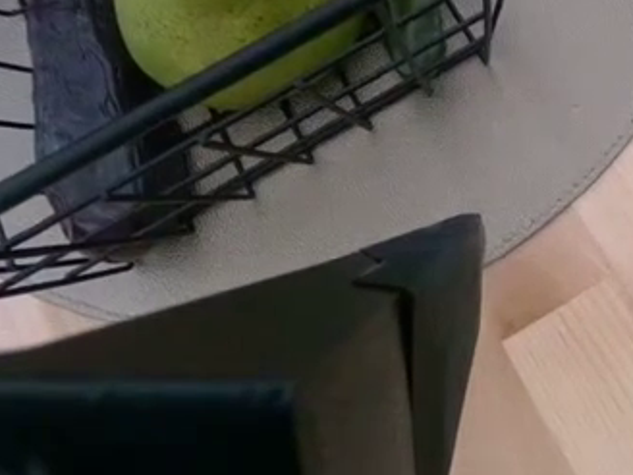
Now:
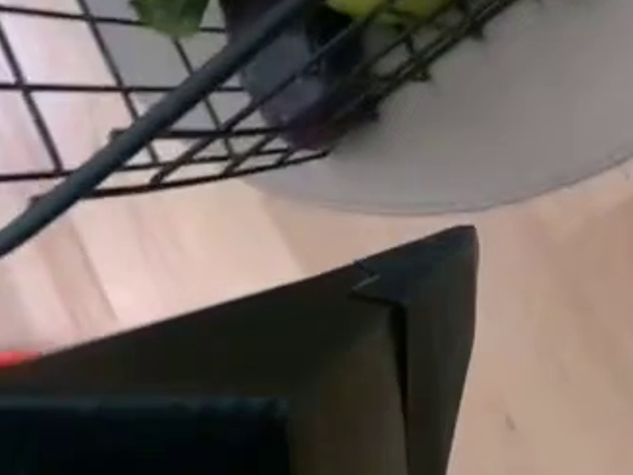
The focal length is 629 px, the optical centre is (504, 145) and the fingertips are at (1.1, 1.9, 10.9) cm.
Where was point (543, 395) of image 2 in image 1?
out of view
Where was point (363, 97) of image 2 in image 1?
[180, 211]
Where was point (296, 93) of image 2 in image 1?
[105, 207]
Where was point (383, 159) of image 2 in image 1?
[196, 276]
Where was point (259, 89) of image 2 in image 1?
[65, 203]
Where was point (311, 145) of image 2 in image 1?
[113, 258]
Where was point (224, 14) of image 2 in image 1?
[36, 110]
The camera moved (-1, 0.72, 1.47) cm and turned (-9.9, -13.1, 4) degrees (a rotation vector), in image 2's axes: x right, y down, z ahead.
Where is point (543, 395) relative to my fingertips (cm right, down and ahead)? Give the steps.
In image 1: out of view, so can't triangulate
Depth by eye ≈ 22.5 cm
Right of the camera = (x − centre x) × depth / focal length = (543 − 504) × 22.5 / 629 = 1.4 cm
Down from the camera = (y − centre y) × depth / focal length = (395 − 145) × 22.5 / 629 = 8.9 cm
Offset = (right, down, depth) − fingertips = (1.4, 8.9, 22.5) − (1.1, 1.9, 10.9) = (0.3, 7.0, 11.6) cm
Would the fingertips close on that exact spot? no
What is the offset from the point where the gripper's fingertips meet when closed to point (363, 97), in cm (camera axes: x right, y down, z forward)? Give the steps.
In image 1: (180, 211)
Lens distortion: small, but the parallax is too slight for a reliable depth
Depth by eye ≈ 24.0 cm
Right of the camera = (x − centre x) × depth / focal length = (363 − 504) × 24.0 / 629 = -5.4 cm
Down from the camera = (y − centre y) × depth / focal length = (97 − 145) × 24.0 / 629 = -1.8 cm
Offset = (right, down, depth) − fingertips = (-5.4, -1.8, 24.0) − (1.1, 1.9, 10.9) = (-6.5, -3.7, 13.1) cm
Would the fingertips close on that exact spot? no
